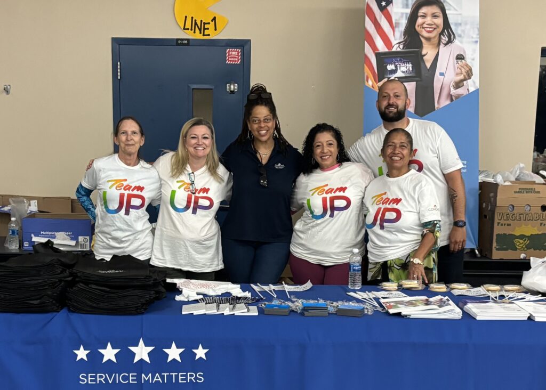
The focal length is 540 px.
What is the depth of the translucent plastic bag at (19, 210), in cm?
385.2
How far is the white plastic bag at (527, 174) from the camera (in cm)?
375.6
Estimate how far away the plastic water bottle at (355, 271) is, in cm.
245.1
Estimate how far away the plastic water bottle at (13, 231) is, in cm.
356.6
